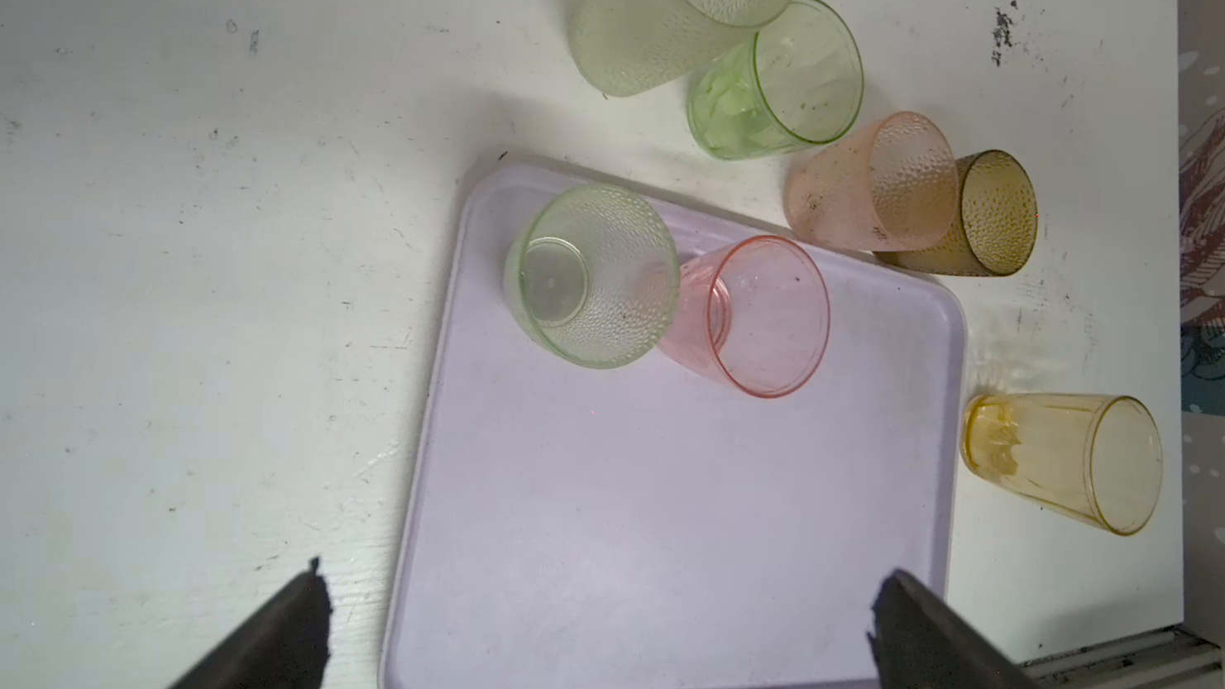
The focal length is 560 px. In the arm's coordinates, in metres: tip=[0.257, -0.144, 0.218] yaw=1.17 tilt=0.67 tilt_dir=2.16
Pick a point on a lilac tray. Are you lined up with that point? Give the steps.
Lilac tray: at (660, 532)
Spot straight below the gripper: (432, 420)
Gap right in the picture ≈ 0.130 m
Gap up in the picture ≈ -0.070 m
Picture right, in the arm's axes = (cos(yaw), sin(yaw)) = (cos(1.17), sin(1.17)) = (0.390, 0.921)
Picture up, in the arm's axes = (-sin(yaw), cos(yaw)) = (-0.921, 0.390)
Move = gap right * picture right + gap up * picture up = 0.130 * (0.390, 0.921) + (-0.070) * (-0.921, 0.390) = (0.115, 0.092) m
New position = tip + move = (0.257, -0.144) + (0.115, 0.092) = (0.372, -0.052) m
Distance to move = sqrt(0.115^2 + 0.092^2) = 0.147 m
Lined up (within 0.02 m)? 0.147 >= 0.02, so no
